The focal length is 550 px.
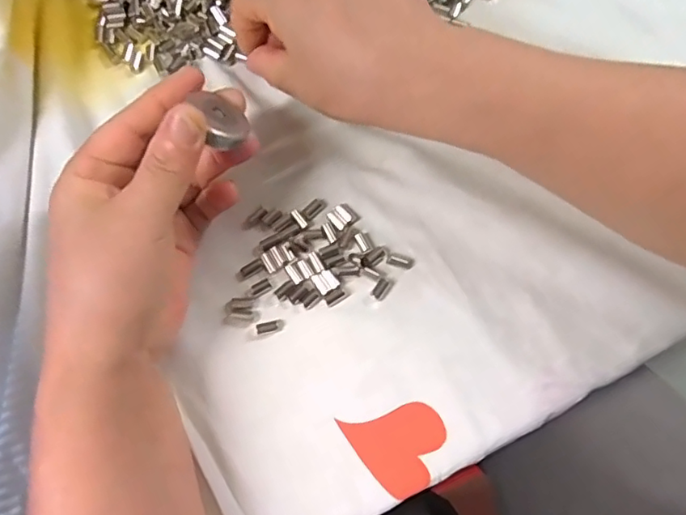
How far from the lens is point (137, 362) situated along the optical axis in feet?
0.724

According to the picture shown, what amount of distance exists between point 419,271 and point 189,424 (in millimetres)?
135

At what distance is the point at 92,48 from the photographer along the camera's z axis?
1.000 ft

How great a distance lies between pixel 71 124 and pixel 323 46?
144mm

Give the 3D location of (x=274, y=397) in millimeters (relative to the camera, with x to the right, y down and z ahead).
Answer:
(-33, 67, 261)

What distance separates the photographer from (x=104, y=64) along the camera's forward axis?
0.303m

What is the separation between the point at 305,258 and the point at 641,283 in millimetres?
166

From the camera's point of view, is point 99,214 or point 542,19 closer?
point 99,214

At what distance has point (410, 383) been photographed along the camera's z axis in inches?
10.59

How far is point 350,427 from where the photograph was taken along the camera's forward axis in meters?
0.262

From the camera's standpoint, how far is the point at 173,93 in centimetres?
22.9

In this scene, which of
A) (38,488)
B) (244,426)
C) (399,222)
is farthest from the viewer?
(399,222)

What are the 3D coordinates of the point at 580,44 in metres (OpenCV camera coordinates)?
(0.132, -0.119, 0.320)

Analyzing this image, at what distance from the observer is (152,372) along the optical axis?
230 mm

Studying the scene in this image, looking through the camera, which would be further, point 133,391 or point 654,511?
point 654,511

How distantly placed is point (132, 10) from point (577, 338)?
11.68 inches

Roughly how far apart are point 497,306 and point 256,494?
0.146 metres

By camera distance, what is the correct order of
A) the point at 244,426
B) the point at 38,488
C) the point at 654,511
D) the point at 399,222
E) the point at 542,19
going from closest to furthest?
the point at 38,488 → the point at 244,426 → the point at 399,222 → the point at 542,19 → the point at 654,511

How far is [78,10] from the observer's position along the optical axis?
31.0 centimetres

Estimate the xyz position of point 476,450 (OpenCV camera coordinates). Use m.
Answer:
(0.061, 0.089, 0.261)

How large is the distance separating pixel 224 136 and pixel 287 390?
0.122m

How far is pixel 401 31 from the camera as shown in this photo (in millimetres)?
235

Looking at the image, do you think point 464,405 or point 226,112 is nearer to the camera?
point 226,112
